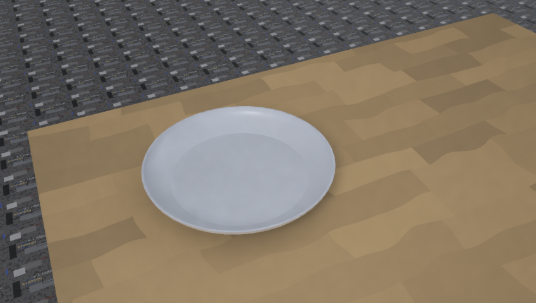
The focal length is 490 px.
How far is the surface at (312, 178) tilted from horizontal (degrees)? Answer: Roughly 27 degrees.
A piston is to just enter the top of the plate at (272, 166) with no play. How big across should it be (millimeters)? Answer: Roughly 191 millimetres.
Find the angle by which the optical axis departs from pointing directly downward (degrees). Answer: Roughly 51 degrees.
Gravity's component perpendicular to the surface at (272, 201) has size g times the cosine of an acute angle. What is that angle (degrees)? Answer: Roughly 0 degrees.
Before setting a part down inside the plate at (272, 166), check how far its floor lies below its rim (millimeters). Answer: Roughly 20 millimetres.
